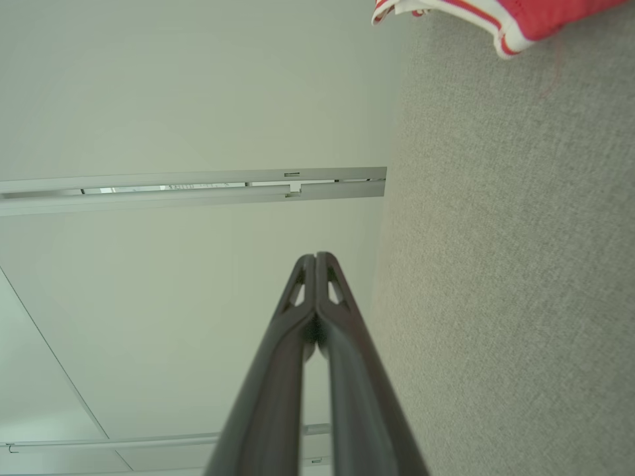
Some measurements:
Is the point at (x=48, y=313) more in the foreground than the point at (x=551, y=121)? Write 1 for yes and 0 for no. 0
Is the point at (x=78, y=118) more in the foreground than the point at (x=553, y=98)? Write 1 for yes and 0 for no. 0
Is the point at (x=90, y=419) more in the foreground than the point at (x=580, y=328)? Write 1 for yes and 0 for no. 0
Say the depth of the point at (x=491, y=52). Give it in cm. 19.2 centimetres
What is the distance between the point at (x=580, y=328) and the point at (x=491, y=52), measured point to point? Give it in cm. 15.7 centimetres
